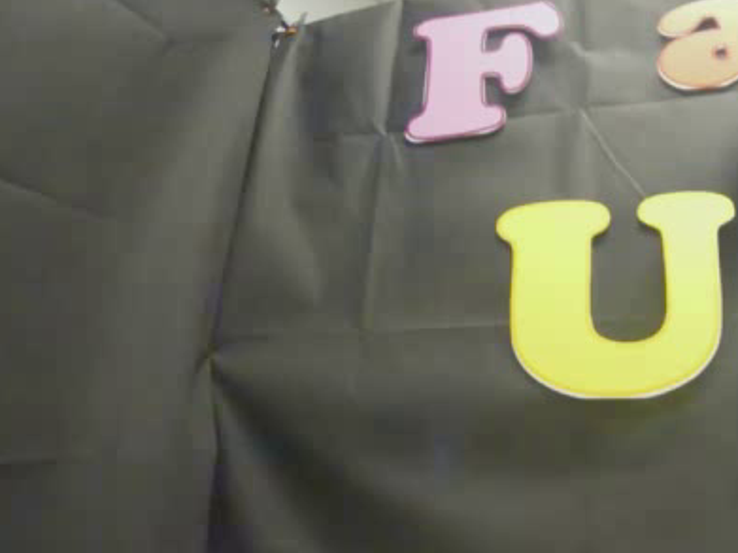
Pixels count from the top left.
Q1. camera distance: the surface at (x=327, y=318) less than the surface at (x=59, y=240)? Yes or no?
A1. No.

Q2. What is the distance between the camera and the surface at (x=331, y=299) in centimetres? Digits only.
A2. 103.7

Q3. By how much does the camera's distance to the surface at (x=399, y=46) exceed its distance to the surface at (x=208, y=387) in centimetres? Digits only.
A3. 17.6

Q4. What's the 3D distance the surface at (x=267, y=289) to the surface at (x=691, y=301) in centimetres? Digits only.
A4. 71.5

